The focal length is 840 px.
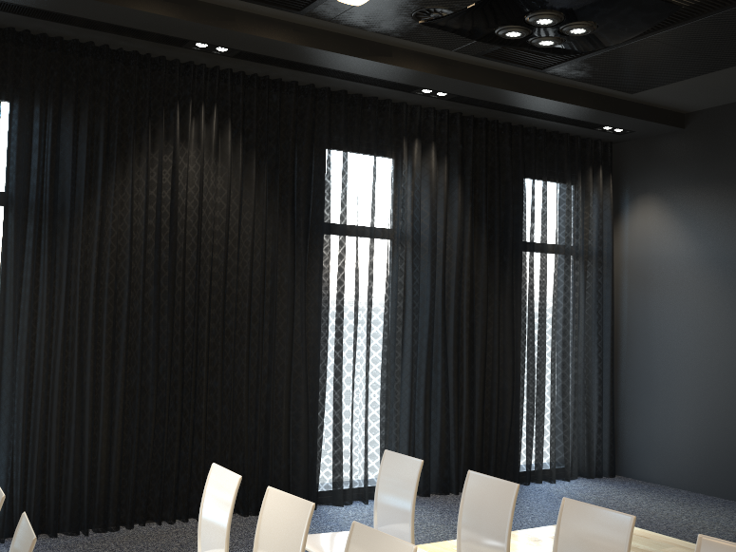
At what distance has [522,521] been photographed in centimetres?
665

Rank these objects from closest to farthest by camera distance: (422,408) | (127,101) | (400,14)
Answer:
(400,14)
(127,101)
(422,408)

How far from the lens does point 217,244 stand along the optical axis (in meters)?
6.55

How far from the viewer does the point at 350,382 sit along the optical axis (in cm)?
701

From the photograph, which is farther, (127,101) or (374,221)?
(374,221)

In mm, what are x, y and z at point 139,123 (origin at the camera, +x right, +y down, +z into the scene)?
(-1695, -1133, 6271)

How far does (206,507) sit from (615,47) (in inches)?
179

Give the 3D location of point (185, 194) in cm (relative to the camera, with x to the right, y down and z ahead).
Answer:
(-136, -61, 632)

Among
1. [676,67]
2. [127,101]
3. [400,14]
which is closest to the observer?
[400,14]

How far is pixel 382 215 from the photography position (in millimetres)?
7250

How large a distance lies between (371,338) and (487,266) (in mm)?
1347

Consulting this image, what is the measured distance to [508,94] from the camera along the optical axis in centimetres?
719

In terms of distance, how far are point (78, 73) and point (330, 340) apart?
110 inches

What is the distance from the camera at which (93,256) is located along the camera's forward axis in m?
5.96

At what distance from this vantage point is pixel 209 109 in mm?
6536

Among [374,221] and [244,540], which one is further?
[374,221]

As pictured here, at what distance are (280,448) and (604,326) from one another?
150 inches

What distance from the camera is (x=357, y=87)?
7.14m

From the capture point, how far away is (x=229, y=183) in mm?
6512

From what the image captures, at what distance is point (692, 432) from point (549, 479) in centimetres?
143

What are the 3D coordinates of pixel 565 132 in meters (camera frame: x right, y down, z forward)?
(2.02, -1.46, 8.55)

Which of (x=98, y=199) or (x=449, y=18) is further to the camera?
(x=98, y=199)

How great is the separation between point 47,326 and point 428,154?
11.6 feet
